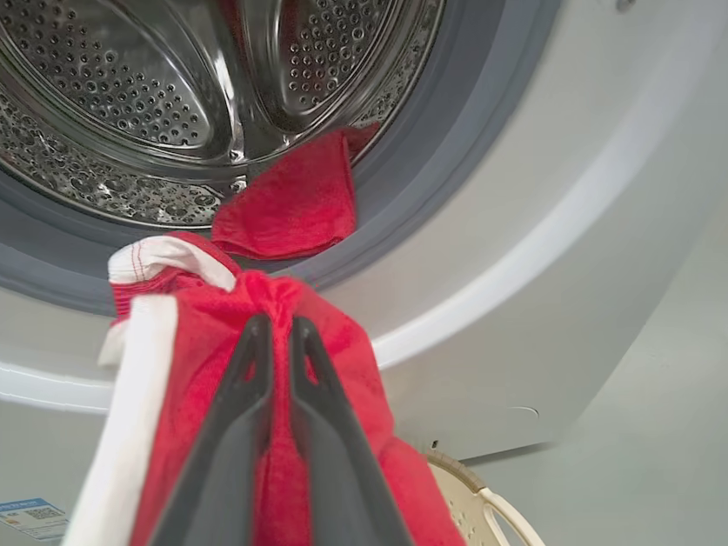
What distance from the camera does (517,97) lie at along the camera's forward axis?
202mm

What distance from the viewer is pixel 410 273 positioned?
0.260 meters

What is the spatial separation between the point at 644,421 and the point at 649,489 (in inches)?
4.20

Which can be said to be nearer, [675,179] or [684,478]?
[675,179]

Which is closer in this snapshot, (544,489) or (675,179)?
(675,179)

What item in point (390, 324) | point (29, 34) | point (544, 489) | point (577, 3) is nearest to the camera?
point (577, 3)

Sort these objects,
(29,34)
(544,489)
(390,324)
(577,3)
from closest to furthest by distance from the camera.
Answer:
(577,3) → (390,324) → (29,34) → (544,489)

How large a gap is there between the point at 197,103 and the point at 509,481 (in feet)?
1.965

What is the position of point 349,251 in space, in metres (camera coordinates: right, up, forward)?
(-0.009, 0.011, 0.241)

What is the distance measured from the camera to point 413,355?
28.7 cm

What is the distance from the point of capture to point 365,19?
1.682ft

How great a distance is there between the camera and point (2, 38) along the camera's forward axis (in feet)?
1.324

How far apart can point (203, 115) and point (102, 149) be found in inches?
5.41

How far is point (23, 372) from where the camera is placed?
224 millimetres

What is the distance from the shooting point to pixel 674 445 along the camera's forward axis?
0.638 meters

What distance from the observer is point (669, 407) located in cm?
68.8

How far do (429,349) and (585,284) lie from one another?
100 millimetres

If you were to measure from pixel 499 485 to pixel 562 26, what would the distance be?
0.495 m

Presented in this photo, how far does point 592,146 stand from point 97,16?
0.495 meters

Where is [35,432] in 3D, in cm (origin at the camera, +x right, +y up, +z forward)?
(-23.3, -11.5, 26.2)

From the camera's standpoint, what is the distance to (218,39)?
473mm

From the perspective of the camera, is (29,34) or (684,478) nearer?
(29,34)

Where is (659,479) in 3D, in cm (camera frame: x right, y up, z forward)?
(37.5, -26.5, 59.2)
